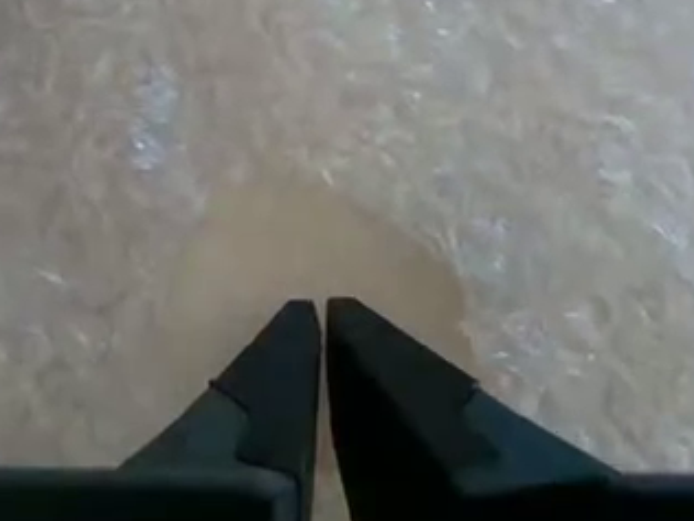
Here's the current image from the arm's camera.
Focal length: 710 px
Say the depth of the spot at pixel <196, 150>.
0.126 metres
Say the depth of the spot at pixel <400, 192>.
0.127 metres
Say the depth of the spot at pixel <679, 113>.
0.132 metres
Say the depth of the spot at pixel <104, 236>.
0.122 metres
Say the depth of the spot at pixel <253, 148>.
0.127 metres
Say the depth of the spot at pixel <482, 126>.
0.130 metres
